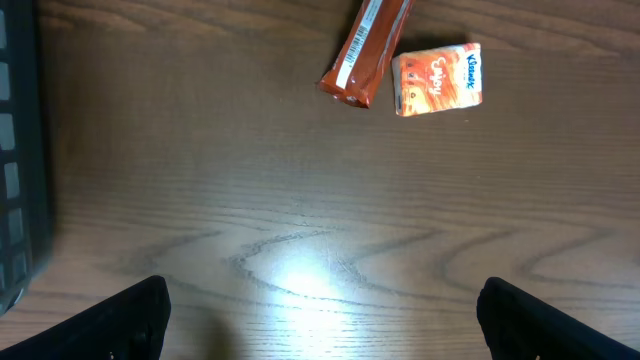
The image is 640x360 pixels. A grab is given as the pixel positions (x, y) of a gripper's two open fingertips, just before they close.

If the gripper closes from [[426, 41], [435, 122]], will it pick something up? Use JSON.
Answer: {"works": true}

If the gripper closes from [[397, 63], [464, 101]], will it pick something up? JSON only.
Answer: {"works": false, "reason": "too_narrow"}

